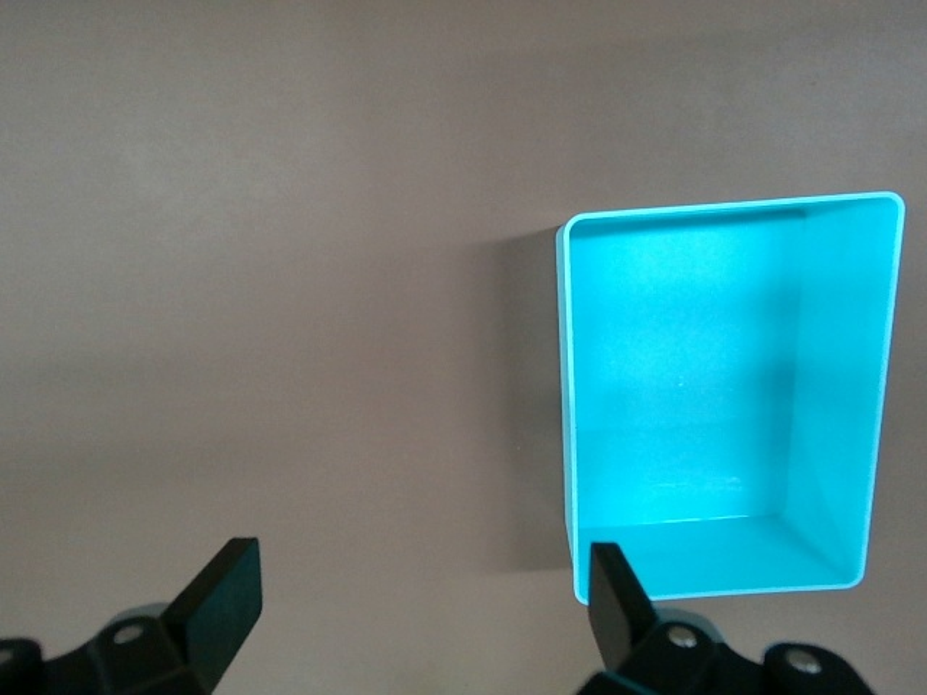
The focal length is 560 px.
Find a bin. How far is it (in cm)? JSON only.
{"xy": [724, 407], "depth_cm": 53.2}
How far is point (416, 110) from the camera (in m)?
0.475
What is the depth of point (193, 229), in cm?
49.7
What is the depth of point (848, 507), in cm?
46.6
